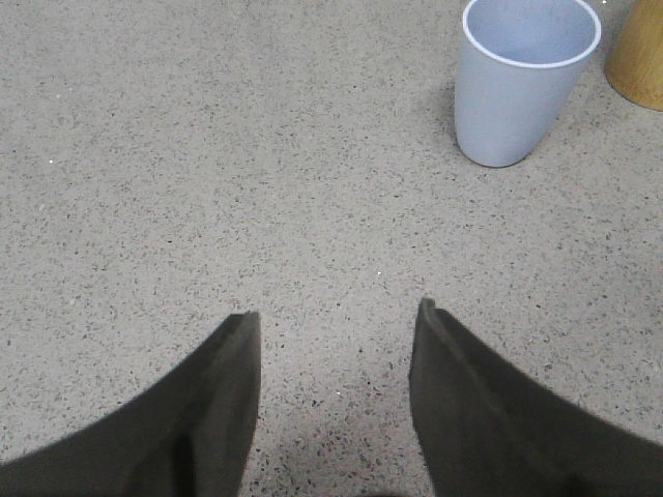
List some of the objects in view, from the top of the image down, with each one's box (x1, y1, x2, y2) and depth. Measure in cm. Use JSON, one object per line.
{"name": "light blue cup", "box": [455, 0, 601, 168], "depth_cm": 35.6}
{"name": "brown cylindrical object", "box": [605, 0, 663, 111], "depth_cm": 38.8}

